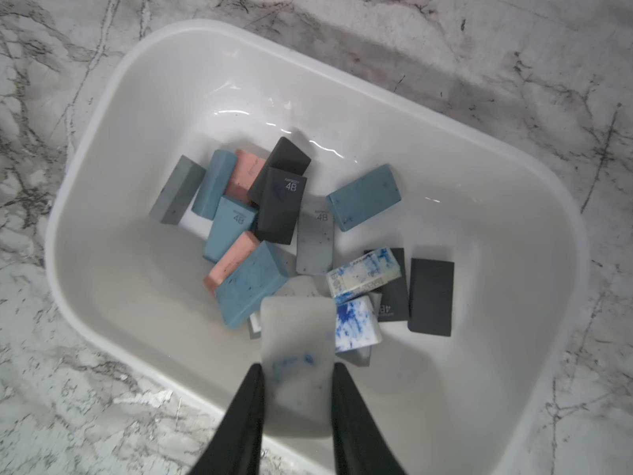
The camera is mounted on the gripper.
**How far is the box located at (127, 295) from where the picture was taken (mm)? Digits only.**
153

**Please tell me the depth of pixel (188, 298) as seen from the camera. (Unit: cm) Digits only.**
18.7

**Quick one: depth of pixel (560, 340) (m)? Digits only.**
0.125

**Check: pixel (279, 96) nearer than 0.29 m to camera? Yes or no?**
yes

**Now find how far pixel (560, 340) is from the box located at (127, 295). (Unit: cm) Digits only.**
22.2

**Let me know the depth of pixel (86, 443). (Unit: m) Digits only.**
0.192

